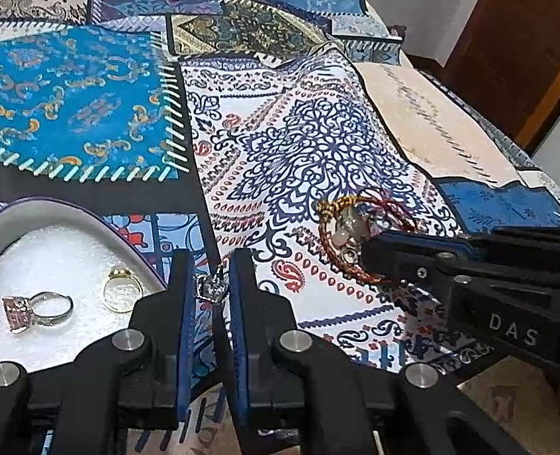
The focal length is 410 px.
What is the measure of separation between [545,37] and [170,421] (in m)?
2.036

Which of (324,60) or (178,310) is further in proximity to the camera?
(324,60)

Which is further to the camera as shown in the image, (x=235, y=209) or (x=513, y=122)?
(x=513, y=122)

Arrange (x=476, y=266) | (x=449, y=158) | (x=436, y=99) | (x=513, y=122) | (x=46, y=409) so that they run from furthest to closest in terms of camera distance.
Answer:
(x=513, y=122)
(x=436, y=99)
(x=449, y=158)
(x=476, y=266)
(x=46, y=409)

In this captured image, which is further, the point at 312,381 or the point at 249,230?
the point at 249,230

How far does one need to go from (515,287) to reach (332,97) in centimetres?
21.7

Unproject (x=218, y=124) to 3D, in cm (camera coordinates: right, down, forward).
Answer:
(-4.7, -7.9, 30.4)

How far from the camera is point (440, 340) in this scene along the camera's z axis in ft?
0.581

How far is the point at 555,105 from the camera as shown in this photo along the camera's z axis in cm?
105.8

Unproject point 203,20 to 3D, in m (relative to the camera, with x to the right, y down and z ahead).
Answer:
(-0.088, -0.250, 0.442)

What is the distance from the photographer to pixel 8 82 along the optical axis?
0.240 meters

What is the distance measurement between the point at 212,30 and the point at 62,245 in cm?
36.0

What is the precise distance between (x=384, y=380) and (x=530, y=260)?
12.5cm

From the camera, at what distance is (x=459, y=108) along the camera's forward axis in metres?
0.436

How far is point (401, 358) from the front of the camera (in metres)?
0.167

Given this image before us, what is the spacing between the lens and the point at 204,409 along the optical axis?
0.483 ft

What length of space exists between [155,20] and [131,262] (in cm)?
37.2

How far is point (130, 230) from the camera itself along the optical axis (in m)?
0.221

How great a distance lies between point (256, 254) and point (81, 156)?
14.0 cm

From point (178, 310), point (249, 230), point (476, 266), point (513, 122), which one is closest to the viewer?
point (178, 310)

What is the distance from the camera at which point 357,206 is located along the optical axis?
0.235 meters

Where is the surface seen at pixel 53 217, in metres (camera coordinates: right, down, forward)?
(-0.108, -0.002, 0.174)

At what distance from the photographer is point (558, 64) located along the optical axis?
137.5cm
